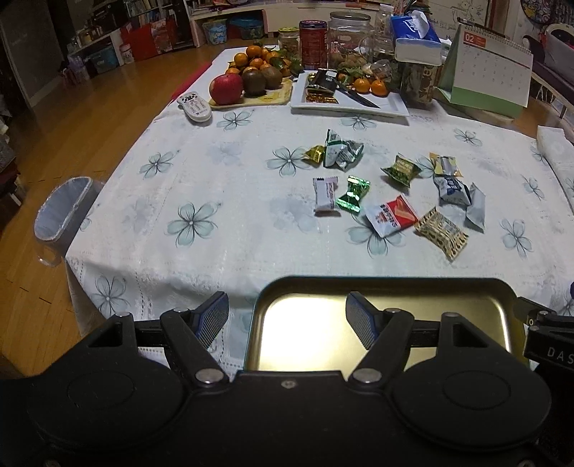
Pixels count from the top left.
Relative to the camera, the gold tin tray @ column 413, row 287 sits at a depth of 27.0 cm.
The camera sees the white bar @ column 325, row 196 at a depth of 35.9 cm.
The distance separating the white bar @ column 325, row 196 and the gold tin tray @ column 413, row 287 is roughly 16.7 cm.
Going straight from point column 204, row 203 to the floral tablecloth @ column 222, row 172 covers 6.8 cm.
